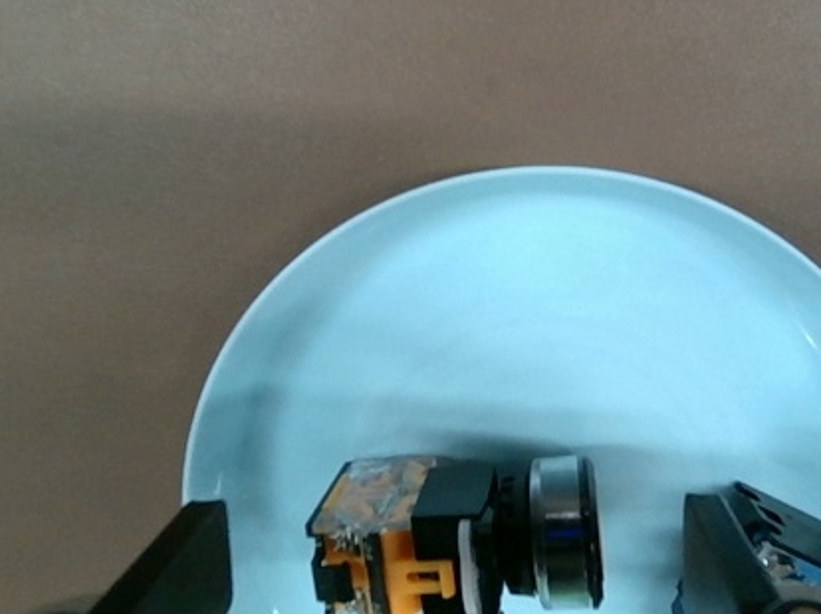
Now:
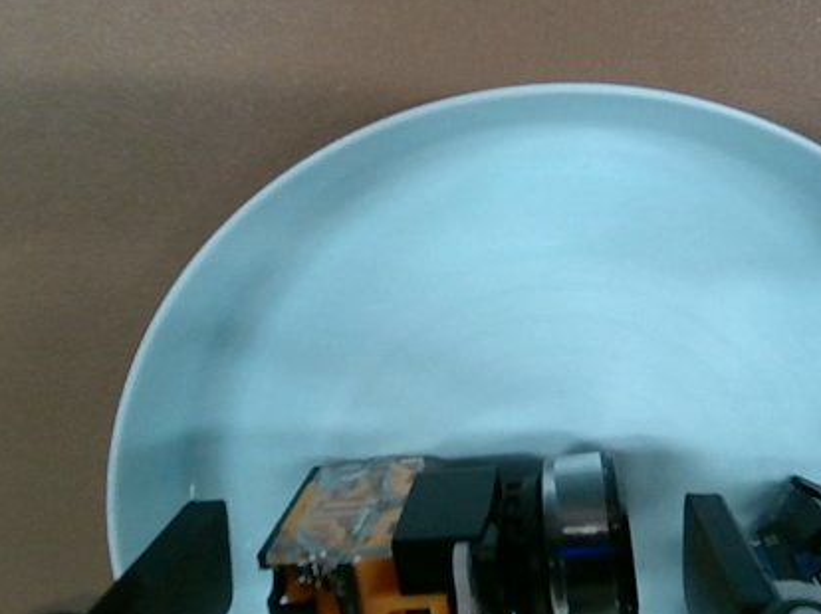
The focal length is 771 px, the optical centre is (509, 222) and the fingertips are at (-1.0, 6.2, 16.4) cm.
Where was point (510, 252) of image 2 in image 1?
[511, 292]
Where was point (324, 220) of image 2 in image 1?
[362, 264]
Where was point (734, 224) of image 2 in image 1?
[691, 277]
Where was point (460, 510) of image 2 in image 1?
[464, 497]
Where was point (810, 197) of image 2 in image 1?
[749, 258]
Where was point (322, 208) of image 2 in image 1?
[361, 255]
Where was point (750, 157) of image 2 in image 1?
[704, 225]
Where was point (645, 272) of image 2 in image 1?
[619, 311]
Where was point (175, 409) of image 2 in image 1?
[240, 407]
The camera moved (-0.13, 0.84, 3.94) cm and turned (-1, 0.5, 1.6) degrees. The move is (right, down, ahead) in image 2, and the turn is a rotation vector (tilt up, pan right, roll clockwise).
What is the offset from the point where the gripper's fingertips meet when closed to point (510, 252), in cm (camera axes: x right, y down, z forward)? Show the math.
Same point in image 1: (511, 292)
Lens distortion: small
Corrected for the turn = (511, 292) rotated by (1, -0.5, -1.6) degrees = (506, 278)
Shift in y = 278 - 252 = 26 px
Pixels from centre = 278 - 222 = 56 px
Depth = (focal length × move down - pixels from centre × move ahead) / shift = (771 × 0.84 - 56 × 3.94) / 26 = (647.64 - 220.64) / 26 = 427 / 26 = 16.4 cm
Right of the camera = (x - centre x) × depth / focal length = (510 - 509) × 16.4 / 771 = 0.0 cm
Down from the camera = (y - centre y) × depth / focal length = (252 - 222) × 16.4 / 771 = 0.6 cm
From the fingertips = (right, down, depth) - fingertips = (0.0, 0.6, 16.4) - (-1.0, 6.2, 16.4) = (1.0, -5.6, 0.0) cm
Is that point where the fingertips would close? no
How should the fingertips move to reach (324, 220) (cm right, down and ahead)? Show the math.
Same point in image 1: (362, 264)
Lens distortion: small
Corrected for the turn = (362, 264) rotated by (1, -0.5, -1.6) degrees = (356, 255)
Shift in y = 255 - 220 = 35 px
Pixels from centre = 255 - 222 = 33 px
Depth = (focal length × move down - pixels from centre × move ahead) / shift = (771 × 0.84 - 33 × 3.94) / 35 = (647.64 - 130.02) / 35 = 517.62 / 35 = 14.8 cm
Right of the camera = (x - centre x) × depth / focal length = (324 - 509) × 14.8 / 771 = -3.6 cm
Down from the camera = (y - centre y) × depth / focal length = (220 - 222) × 14.8 / 771 = 0.0 cm
From the fingertips = (right, down, depth) - fingertips = (-3.6, 0.0, 14.8) - (-1.0, 6.2, 16.4) = (-2.6, -6.2, -1.6) cm
Is that point where the fingertips would close? no
